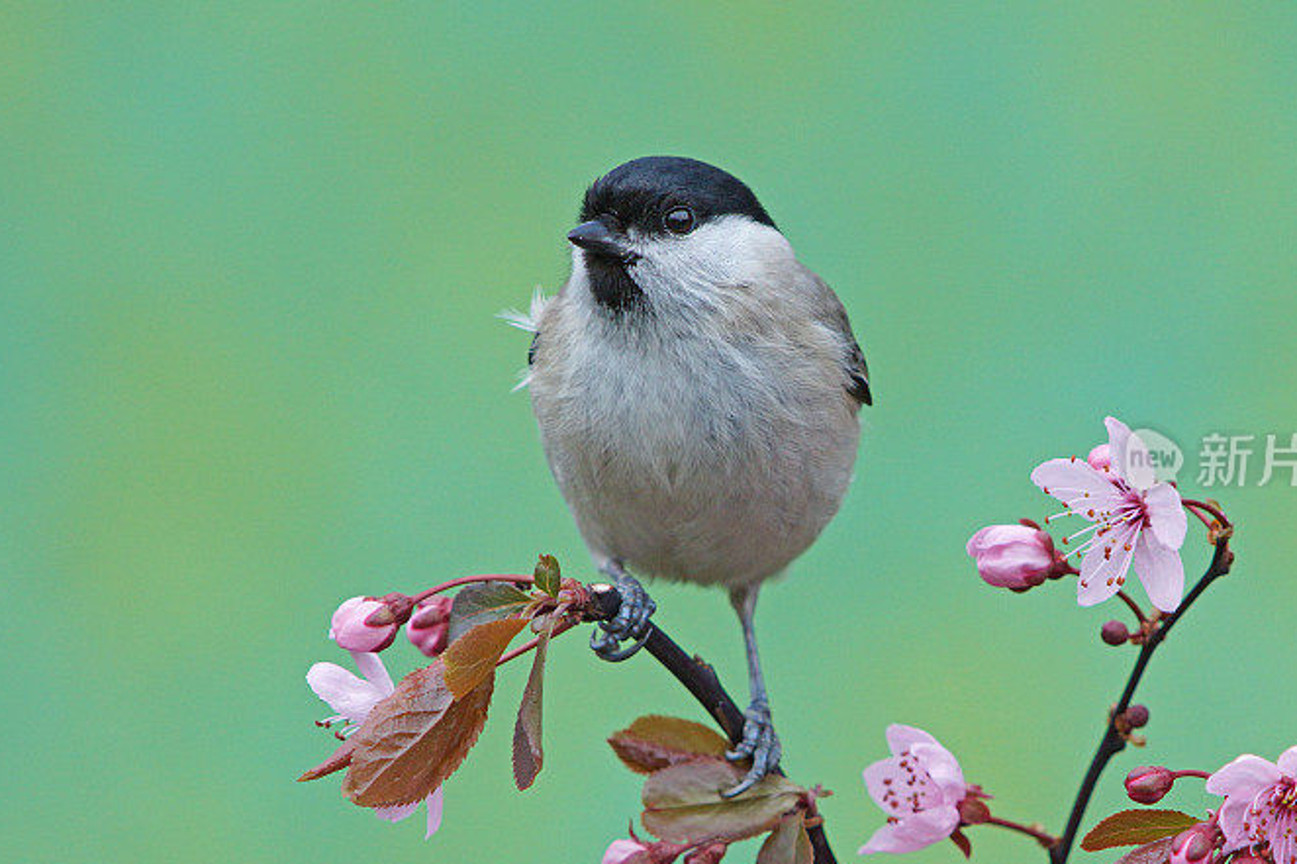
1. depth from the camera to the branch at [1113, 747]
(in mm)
326 millimeters
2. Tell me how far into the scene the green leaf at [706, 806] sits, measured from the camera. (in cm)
33.1 centimeters
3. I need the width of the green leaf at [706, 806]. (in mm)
12 millimeters
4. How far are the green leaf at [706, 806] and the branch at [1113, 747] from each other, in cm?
6.0 centimeters
